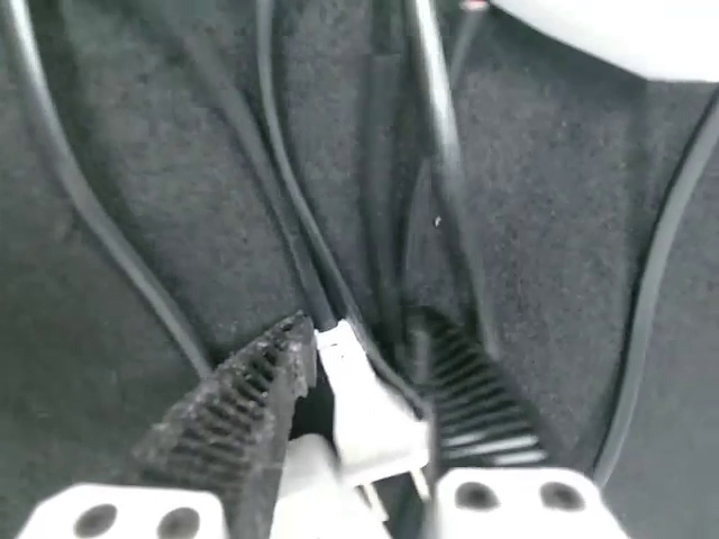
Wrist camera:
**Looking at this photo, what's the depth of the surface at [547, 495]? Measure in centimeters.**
7.6 cm.

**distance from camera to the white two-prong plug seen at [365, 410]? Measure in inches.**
4.9 in.

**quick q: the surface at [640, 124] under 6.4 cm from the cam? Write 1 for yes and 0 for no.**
0

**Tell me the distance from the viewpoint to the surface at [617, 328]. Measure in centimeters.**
14.0 cm.

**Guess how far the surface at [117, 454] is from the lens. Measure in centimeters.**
12.2 cm.

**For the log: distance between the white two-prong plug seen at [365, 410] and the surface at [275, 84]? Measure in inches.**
3.0 in.

